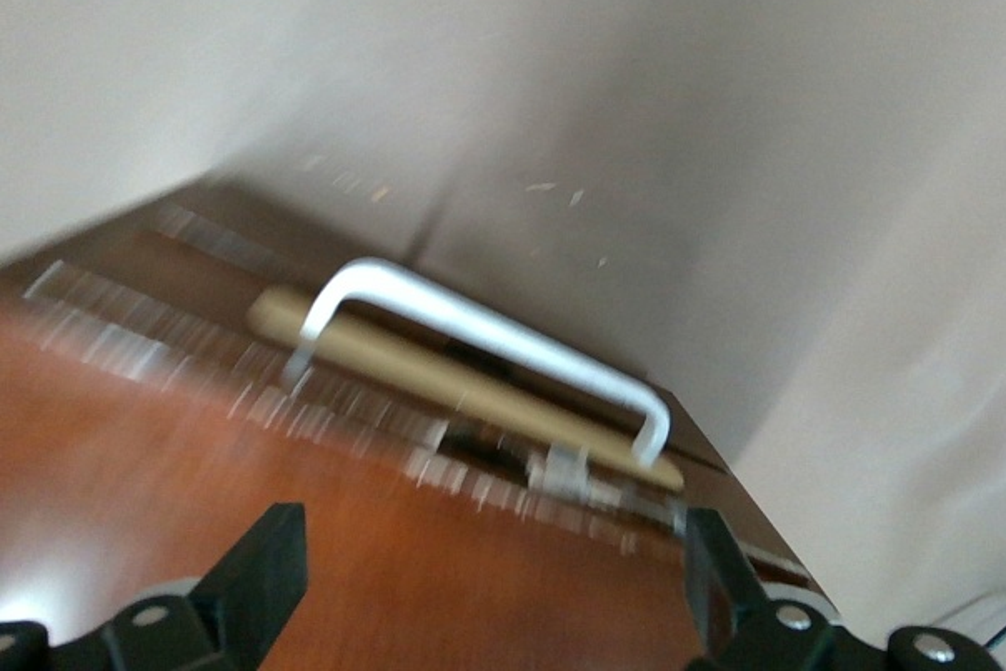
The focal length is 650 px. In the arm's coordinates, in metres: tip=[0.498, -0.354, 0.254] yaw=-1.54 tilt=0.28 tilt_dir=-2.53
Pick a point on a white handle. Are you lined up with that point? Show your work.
White handle: at (383, 283)
Where the gripper would land: (455, 247)
Error right in the picture ≈ -0.032 m
Error up in the picture ≈ 0.031 m, ignoring height (the point only appears below the landing spot because of the viewpoint)
Picture right, in the arm's axes = (cos(yaw), sin(yaw)) = (cos(-1.54), sin(-1.54)) = (0.031, -1.000)
Picture up, in the arm's axes = (-sin(yaw), cos(yaw)) = (1.000, 0.031)
Move = error right × picture right + error up × picture up = -0.032 × (0.031, -1.000) + 0.031 × (1.000, 0.031) = (0.030, 0.033) m
Goal = tip + move = (0.498, -0.354) + (0.030, 0.033) = (0.528, -0.321) m
Length of the move = √(0.030² + 0.033²) = 0.045 m
Lined up (within 0.02 m)? 0.045 ≥ 0.02, so no
